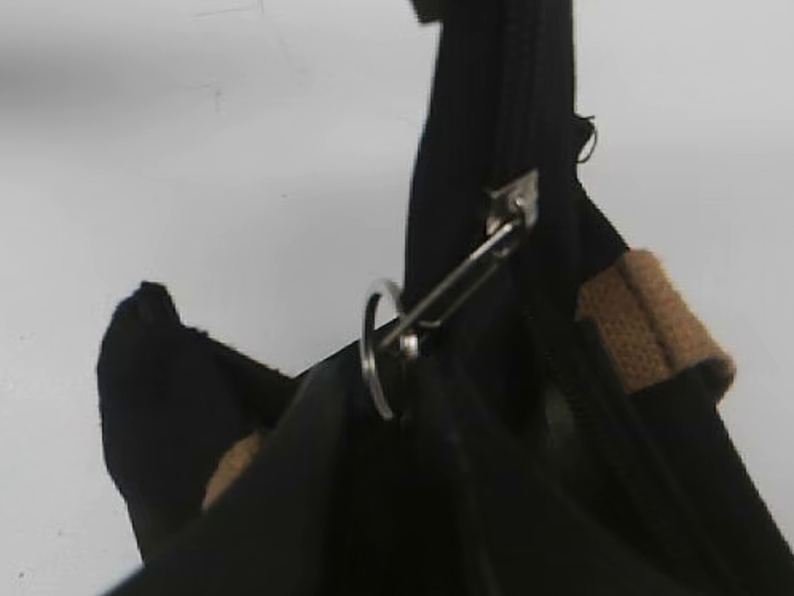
### Give the distance from the end effector fingertips to the black bag seen at column 467, row 504. Roughly is fine.
Approx. 0.04m.

